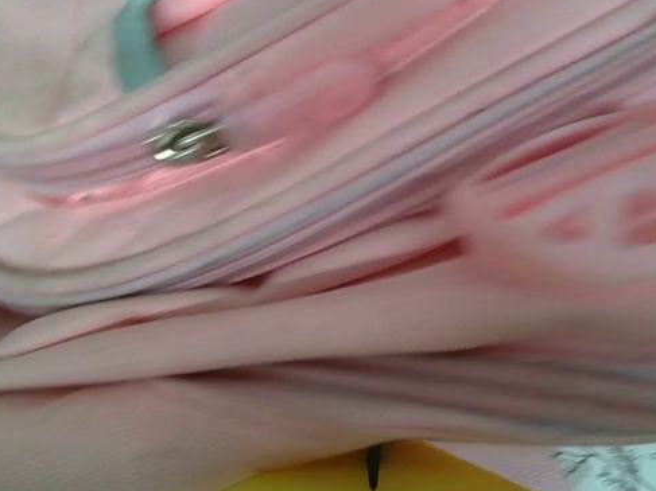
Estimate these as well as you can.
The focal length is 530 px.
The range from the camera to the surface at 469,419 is 7.5 cm.
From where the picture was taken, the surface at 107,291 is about 9.1 cm away.
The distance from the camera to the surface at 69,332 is 9.0 cm.
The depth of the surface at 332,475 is 7.3 cm.
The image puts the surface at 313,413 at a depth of 7.8 cm.
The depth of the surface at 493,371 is 7.5 cm.
